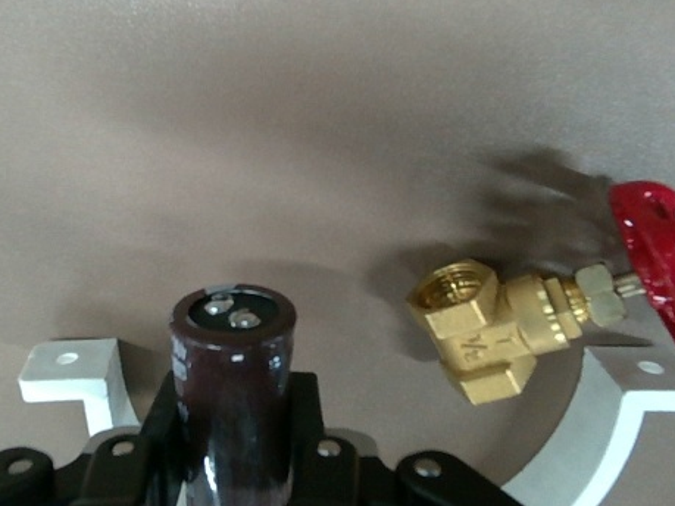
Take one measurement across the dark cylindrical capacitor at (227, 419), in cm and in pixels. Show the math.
Real span ≈ 2.5 cm
Edge pixels: (181, 419), (288, 419)
Span in pixels = 288 - 181 = 107 px
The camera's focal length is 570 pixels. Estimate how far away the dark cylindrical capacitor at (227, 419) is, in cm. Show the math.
Distance from the camera = focal length * real span / span in pixels = 570 * 2.5 / 107 = 13.3 cm
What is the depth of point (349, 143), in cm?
16.4
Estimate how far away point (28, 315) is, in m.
0.183
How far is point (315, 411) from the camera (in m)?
0.138
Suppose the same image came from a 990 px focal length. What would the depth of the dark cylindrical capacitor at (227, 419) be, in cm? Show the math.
Distance from the camera = focal length * real span / span in pixels = 990 * 2.5 / 107 = 23.1 cm
